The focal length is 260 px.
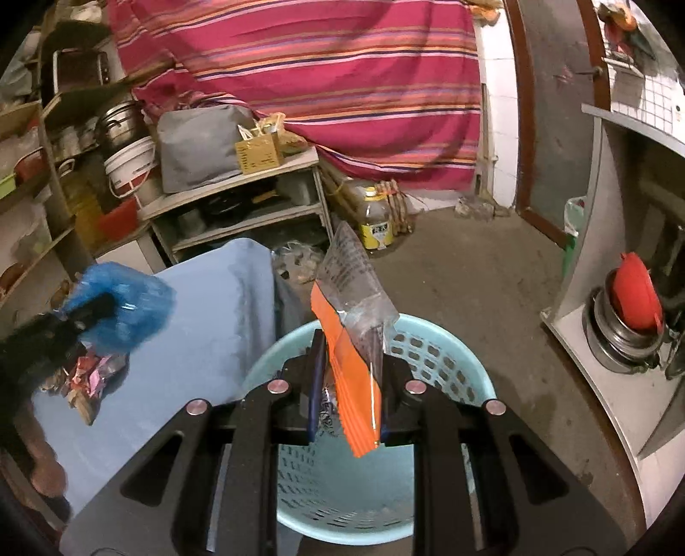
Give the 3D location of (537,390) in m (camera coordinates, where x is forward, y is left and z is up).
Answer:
(0.590, -0.605, -0.366)

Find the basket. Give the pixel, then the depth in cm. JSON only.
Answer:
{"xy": [428, 347], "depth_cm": 28.0}

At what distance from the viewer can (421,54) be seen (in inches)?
36.91

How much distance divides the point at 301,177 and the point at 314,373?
0.957 metres

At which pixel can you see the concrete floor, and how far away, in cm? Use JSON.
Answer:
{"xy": [471, 274], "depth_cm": 106.9}

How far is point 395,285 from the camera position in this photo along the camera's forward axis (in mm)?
1108

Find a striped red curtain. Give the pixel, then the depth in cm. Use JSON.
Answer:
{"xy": [321, 77], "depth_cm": 98.0}

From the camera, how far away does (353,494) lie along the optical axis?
28.8 cm

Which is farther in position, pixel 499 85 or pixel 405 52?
pixel 499 85

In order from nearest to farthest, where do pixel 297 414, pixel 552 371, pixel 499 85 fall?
pixel 297 414, pixel 552 371, pixel 499 85

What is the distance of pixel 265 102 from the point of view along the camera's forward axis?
3.339 ft

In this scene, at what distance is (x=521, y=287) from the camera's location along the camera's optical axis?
0.940 metres

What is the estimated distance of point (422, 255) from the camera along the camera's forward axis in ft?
4.074

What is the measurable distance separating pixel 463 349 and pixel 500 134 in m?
1.592

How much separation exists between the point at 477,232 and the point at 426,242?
31.5 cm

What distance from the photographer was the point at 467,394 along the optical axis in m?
0.229

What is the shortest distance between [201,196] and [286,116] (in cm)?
56.6

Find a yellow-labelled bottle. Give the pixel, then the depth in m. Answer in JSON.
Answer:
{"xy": [375, 218], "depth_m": 1.205}

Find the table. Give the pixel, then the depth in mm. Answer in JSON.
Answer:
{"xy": [201, 338], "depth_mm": 341}

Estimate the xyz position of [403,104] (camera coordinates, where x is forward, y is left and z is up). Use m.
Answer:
(1.102, -0.306, 0.840)

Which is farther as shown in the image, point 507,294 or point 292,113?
point 292,113

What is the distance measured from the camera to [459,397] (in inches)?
9.71
